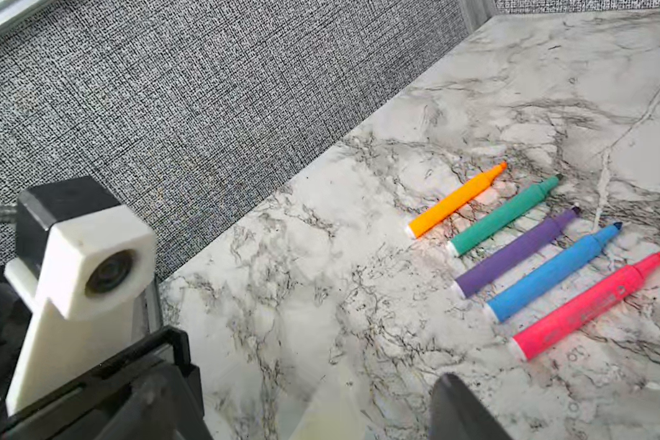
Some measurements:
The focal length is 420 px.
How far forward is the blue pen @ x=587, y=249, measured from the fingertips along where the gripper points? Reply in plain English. Measured along the approach axis, the fingertips are short of the blue pen @ x=587, y=249 by 19.1 centimeters.
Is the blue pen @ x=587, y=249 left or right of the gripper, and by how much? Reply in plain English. The lateral move that lines the hand up with the blue pen @ x=587, y=249 is 20.9 centimeters right.
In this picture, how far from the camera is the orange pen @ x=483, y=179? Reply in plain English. Looking through the camera, the orange pen @ x=483, y=179 is about 42.1 centimeters away.
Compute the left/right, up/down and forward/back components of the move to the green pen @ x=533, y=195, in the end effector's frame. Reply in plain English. The TCP reaches the green pen @ x=533, y=195 after a tool-frame translation of 20.3 centimeters right, 10.0 centimeters down and 26.4 centimeters forward.
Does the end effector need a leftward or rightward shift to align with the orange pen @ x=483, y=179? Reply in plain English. With the gripper as reference, the orange pen @ x=483, y=179 sits to the right.
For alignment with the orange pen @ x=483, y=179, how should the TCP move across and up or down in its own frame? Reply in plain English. Aligning the claw with the orange pen @ x=483, y=179 in the gripper's own frame takes 17.8 centimeters right and 11.0 centimeters down.
